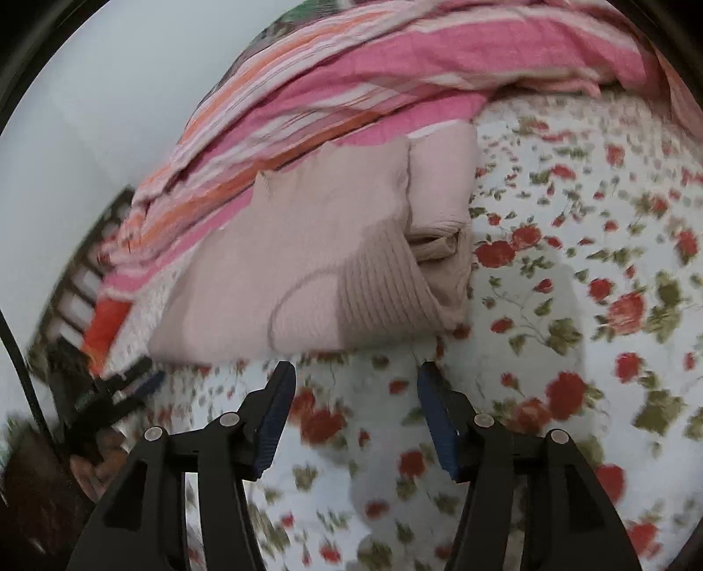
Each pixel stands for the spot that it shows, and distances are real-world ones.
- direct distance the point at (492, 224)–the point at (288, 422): 16.3 cm
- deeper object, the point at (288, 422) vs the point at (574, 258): the point at (288, 422)
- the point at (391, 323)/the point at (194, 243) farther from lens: the point at (194, 243)
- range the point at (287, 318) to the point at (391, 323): 6.3 cm
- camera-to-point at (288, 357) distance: 16.2 cm
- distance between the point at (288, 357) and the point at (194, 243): 46.0 cm
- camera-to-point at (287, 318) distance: 15.1 cm
